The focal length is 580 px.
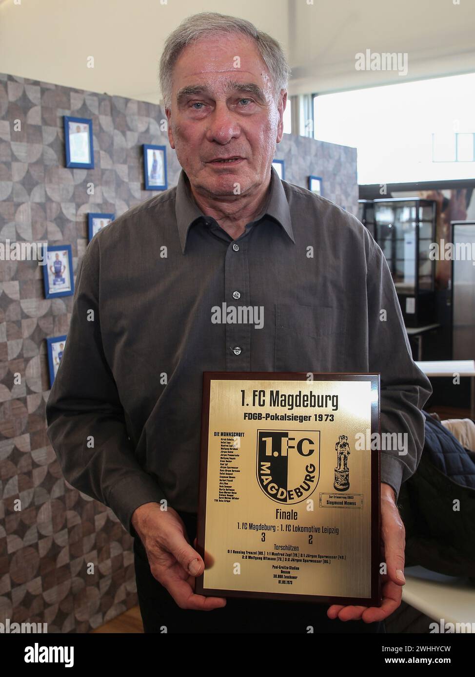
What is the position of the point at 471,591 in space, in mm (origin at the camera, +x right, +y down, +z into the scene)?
(764, 826, 1908)

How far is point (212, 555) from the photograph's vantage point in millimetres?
1104

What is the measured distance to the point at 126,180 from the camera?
3053 millimetres

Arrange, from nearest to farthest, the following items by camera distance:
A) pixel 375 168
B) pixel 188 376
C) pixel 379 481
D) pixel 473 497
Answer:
pixel 379 481 → pixel 188 376 → pixel 473 497 → pixel 375 168

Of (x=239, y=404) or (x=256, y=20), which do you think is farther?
(x=256, y=20)

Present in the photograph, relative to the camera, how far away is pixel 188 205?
1.33 metres

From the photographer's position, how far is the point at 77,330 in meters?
1.37

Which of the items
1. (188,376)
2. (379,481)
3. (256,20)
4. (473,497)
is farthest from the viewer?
(256,20)

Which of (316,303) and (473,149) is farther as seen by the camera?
(473,149)

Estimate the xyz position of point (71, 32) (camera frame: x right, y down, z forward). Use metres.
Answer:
(-1.96, -3.61, 6.90)

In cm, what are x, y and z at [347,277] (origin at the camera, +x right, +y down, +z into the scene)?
(26, -14, 136)

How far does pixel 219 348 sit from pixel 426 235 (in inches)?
264

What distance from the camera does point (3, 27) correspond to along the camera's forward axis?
7434 millimetres

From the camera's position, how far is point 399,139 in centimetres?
721

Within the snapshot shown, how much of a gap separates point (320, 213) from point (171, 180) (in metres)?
2.10

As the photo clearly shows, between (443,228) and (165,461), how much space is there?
6.99 m

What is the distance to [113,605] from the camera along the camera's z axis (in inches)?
122

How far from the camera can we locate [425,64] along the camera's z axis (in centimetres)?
621

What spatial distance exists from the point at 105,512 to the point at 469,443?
73.2 inches

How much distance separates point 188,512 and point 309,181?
12.7 feet

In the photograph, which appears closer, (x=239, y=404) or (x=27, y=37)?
(x=239, y=404)

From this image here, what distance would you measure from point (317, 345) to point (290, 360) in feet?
0.24

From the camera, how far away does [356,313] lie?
4.42 ft
